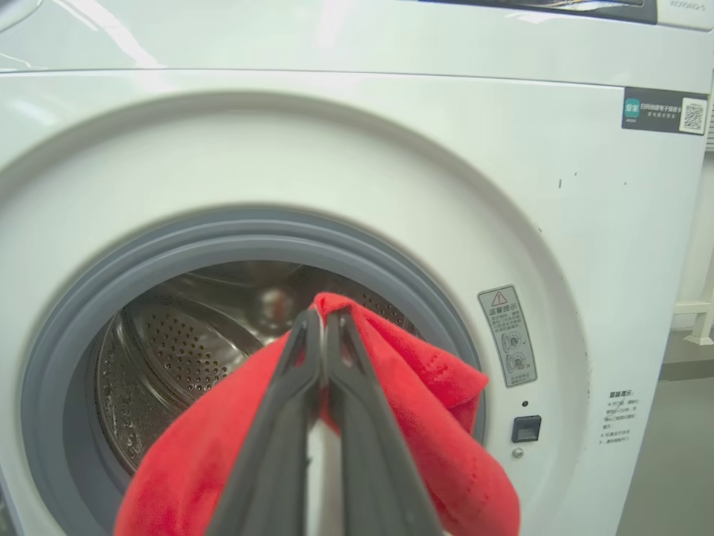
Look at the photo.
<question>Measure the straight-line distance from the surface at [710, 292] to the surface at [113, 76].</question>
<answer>about 1754 mm</answer>
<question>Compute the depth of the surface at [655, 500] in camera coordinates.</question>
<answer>about 750 mm</answer>
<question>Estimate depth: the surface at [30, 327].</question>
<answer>about 184 mm</answer>
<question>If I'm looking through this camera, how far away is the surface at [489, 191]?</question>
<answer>about 217 mm</answer>
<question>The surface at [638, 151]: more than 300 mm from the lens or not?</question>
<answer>no</answer>
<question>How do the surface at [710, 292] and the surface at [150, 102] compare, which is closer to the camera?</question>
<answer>the surface at [150, 102]</answer>
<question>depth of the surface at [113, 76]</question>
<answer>about 160 mm</answer>
